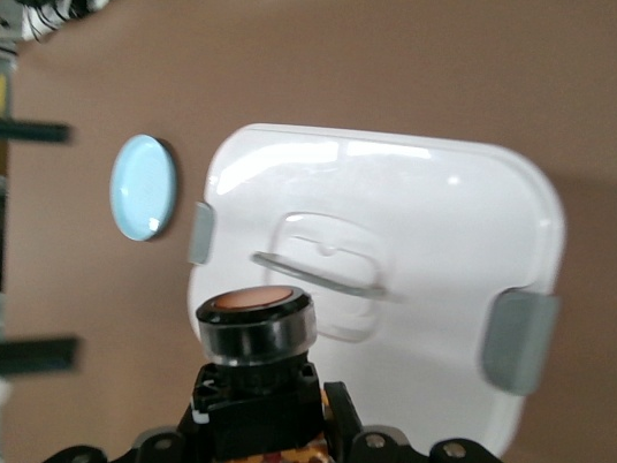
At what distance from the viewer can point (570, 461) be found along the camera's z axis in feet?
1.25

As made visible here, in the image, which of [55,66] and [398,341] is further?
[55,66]

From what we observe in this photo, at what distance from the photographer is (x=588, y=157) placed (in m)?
0.38

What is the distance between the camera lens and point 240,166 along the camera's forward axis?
435 millimetres

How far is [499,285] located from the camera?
28.6 cm

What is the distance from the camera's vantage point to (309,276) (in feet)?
1.22

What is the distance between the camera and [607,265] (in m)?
0.37

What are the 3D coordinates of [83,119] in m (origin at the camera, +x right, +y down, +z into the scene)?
(-0.487, -0.243, 0.958)

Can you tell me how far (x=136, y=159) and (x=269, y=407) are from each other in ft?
2.52

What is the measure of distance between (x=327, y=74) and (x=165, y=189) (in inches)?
13.65

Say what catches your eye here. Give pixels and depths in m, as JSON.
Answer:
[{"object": "switch", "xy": [254, 329], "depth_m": 0.124}]

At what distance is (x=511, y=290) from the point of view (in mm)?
282

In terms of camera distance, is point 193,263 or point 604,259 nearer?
point 604,259

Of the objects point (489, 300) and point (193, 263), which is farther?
point (193, 263)

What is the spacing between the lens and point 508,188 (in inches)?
11.18

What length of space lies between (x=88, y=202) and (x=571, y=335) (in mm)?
894

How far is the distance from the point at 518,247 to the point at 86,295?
0.88 metres

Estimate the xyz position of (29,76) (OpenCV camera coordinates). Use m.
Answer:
(-0.728, -0.404, 1.151)
